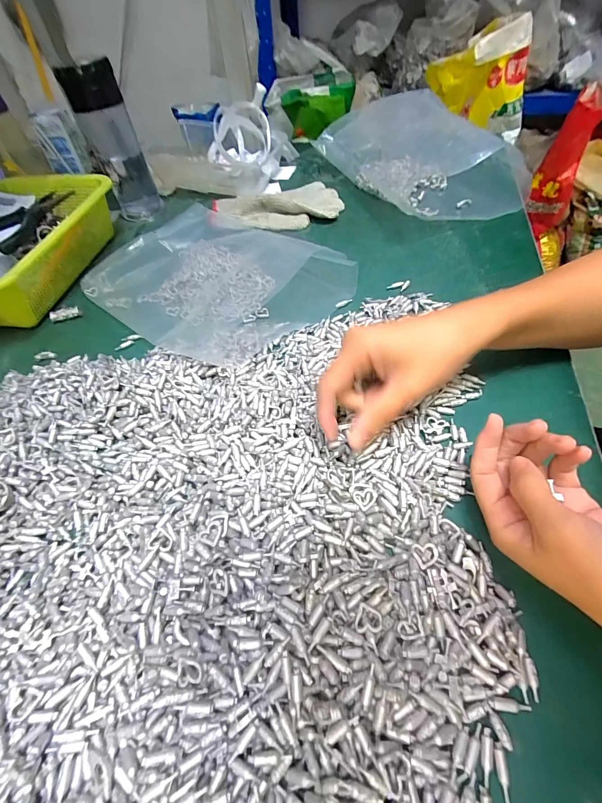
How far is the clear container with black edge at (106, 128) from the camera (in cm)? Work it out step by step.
Opposite edges: (73, 62), (148, 220)
True size: about 25.3 cm
Size in pixels = sqrt((148 - 73)^2 + (220 - 62)^2) = 175 px
Focal length: about 350 px
Depth = focal length * true size / size in pixels = 350 * 25.3 / 175 = 50.6 cm
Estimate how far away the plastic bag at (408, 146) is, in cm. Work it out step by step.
Opposite edges: (352, 111), (507, 214)
True size: about 26.5 cm
Size in pixels = sqrt((507 - 352)^2 + (214 - 111)^2) = 186 px
Depth = focal length * true size / size in pixels = 350 * 26.5 / 186 = 49.9 cm
